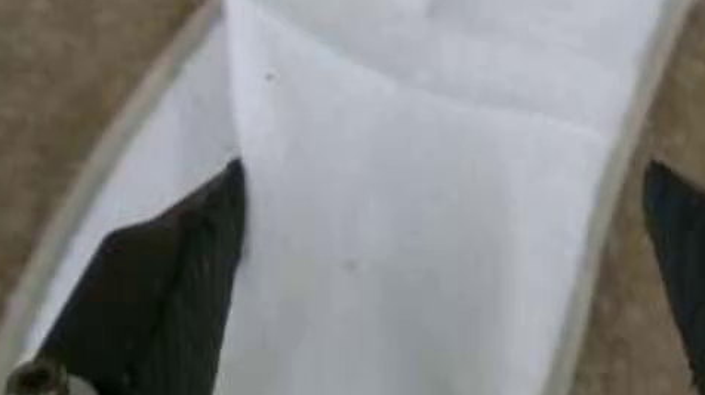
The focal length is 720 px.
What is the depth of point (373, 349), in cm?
15.8
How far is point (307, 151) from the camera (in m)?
0.16
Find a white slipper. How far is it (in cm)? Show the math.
Location: (428, 68)
Opposite edges: (147, 76), (600, 240)
Size in the image = √((600 − 147)² + (240 − 76)²) = 482 px
Real size ≈ 11.1 cm
Distance from the camera = focal length × real size ÷ size in the image = 720 × 11.1 ÷ 482 = 16.6 cm
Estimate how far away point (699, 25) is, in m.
0.18
